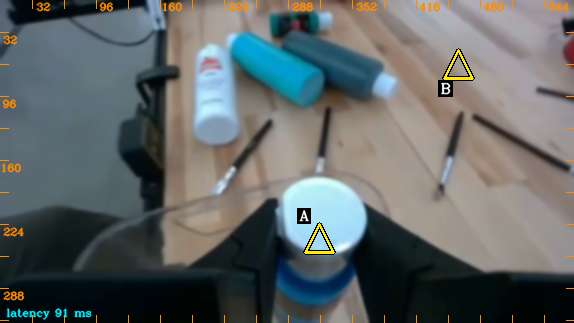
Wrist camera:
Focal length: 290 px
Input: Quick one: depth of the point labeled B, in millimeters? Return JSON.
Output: {"value_mm": 416}
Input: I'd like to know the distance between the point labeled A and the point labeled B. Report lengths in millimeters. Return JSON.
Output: {"value_mm": 444}
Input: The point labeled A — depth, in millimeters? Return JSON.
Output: {"value_mm": 80}
